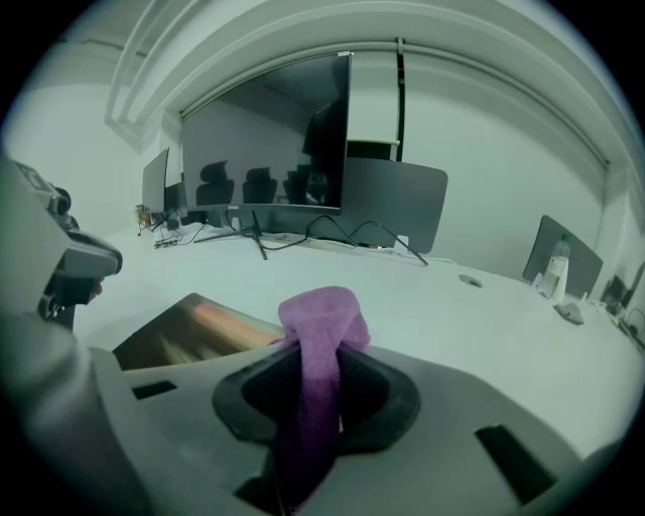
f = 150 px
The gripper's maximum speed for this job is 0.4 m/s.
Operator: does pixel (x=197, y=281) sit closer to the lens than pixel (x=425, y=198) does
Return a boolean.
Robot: True
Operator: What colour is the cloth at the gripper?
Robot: The cloth is purple.
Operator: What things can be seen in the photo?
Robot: A gripper with a cloth, a white table, a large screen, grey panels, cables and a bottle are in view.
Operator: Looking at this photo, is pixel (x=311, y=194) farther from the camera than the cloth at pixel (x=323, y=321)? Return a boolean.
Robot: True
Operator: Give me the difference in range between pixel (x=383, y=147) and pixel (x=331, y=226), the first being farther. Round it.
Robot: 9 centimeters.
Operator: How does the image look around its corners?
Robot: Dark, with a round fisheye edge.
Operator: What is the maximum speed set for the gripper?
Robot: The maximum speed is set to 0.4 m/s.
